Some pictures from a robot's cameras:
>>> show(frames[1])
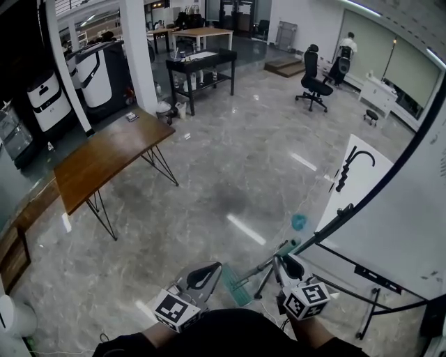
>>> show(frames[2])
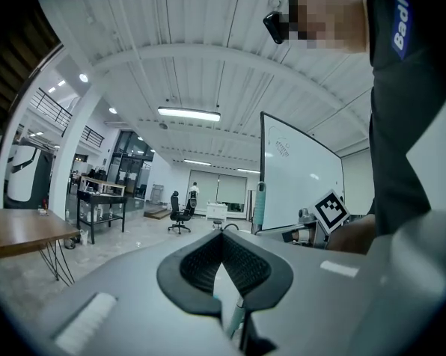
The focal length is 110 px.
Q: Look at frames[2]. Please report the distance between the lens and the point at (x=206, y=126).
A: Approximately 2.71 metres
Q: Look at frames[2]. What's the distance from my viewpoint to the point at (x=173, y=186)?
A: Approximately 4.78 metres
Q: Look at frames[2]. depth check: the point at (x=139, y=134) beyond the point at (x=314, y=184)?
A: Yes
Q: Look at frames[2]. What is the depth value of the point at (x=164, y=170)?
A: Approximately 4.73 metres
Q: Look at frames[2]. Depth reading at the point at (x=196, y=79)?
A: Approximately 1.40 metres
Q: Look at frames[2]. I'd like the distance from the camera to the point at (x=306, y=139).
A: Approximately 0.73 metres
